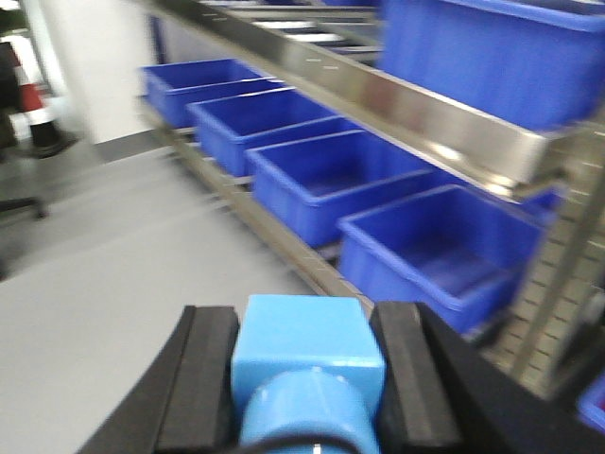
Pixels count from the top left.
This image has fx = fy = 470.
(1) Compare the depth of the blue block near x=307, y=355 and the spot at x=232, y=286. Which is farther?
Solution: The spot at x=232, y=286
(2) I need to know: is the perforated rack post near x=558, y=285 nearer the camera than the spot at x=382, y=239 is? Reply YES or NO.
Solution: YES
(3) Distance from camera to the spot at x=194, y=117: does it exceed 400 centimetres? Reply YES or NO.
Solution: NO
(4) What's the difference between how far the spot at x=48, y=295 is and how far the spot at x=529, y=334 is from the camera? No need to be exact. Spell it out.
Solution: Eighty-two centimetres
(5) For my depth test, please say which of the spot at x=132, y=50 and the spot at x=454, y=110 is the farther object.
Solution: The spot at x=132, y=50
